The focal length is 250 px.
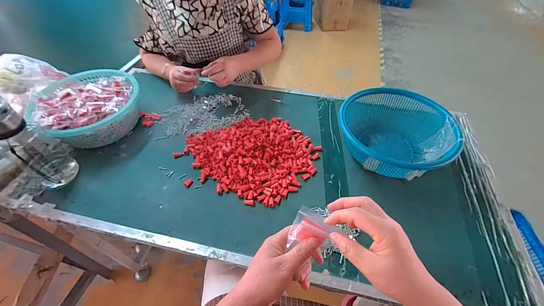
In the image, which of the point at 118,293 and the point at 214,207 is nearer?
the point at 214,207

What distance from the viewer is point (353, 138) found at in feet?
1.916

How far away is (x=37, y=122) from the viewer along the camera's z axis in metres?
0.614

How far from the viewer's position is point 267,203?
585 mm

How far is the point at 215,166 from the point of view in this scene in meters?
0.630

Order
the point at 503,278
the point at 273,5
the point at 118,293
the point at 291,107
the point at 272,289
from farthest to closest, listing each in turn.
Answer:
1. the point at 273,5
2. the point at 118,293
3. the point at 291,107
4. the point at 503,278
5. the point at 272,289

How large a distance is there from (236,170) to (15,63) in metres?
0.721

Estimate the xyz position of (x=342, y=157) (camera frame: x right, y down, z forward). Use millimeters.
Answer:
(196, 13, 684)

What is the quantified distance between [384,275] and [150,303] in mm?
1220

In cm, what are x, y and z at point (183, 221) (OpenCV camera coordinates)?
(-20.3, 15.9, 56.7)

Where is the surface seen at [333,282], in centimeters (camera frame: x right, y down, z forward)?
(11.9, 25.2, 47.9)

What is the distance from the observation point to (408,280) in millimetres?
263

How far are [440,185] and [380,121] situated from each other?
24.4 centimetres

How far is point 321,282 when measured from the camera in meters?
0.479

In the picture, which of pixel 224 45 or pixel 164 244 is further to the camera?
pixel 224 45

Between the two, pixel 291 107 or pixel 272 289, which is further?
pixel 291 107

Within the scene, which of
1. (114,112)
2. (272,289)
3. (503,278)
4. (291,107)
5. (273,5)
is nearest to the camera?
(272,289)

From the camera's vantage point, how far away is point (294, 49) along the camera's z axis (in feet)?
8.940

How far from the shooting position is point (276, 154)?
0.658m

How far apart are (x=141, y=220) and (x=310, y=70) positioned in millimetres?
2159

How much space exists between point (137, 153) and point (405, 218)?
714 mm

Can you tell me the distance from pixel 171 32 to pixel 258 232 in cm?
72.8

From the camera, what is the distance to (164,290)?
1131 mm
